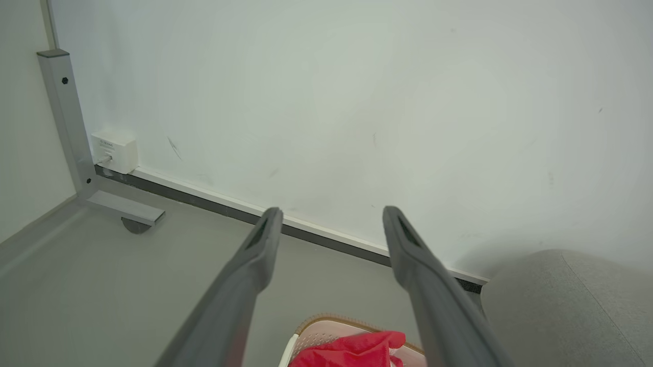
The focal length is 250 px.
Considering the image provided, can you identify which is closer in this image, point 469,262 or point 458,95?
point 458,95

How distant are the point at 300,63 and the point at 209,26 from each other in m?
0.192

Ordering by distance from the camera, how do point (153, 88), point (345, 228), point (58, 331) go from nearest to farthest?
1. point (58, 331)
2. point (153, 88)
3. point (345, 228)

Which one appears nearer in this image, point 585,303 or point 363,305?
point 585,303

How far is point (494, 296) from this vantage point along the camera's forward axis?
611mm

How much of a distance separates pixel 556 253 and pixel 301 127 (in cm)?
64.2

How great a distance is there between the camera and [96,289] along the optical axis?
490 mm

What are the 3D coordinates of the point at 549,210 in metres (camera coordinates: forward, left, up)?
(0.627, -0.574, -0.042)

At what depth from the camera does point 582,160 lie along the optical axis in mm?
547

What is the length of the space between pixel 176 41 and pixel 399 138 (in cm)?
52.0

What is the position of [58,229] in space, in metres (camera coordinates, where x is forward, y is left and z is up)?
(0.555, 0.632, -0.082)

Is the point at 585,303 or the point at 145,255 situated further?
the point at 145,255

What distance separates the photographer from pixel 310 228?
73.2 cm

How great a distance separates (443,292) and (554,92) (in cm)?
63.5

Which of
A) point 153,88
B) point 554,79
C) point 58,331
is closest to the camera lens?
point 58,331

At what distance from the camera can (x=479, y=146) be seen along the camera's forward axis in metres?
0.559

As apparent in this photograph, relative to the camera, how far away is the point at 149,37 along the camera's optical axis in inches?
19.88

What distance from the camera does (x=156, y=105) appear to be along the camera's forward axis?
58.6 cm

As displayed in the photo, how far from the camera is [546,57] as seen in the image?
45.0 centimetres

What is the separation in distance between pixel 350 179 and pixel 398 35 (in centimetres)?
32.5

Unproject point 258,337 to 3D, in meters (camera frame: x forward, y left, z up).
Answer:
(0.520, 0.144, -0.302)

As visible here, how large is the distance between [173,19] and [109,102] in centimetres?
28.0

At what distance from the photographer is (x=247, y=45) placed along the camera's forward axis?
1.630 ft
